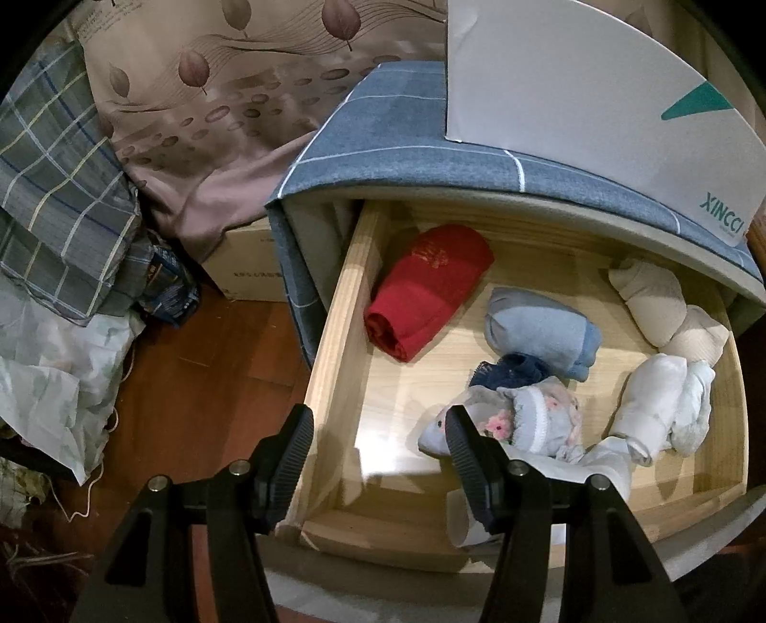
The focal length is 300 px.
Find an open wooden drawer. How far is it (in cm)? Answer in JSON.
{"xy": [335, 345], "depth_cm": 16.9}
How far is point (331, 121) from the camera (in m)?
0.185
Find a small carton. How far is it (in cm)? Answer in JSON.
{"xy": [249, 269], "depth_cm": 56.4}
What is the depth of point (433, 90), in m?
0.213
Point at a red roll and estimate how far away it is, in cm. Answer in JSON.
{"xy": [426, 293], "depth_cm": 21.0}
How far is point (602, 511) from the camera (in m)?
0.048
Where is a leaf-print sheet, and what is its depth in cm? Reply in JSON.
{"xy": [230, 96], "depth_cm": 35.3}
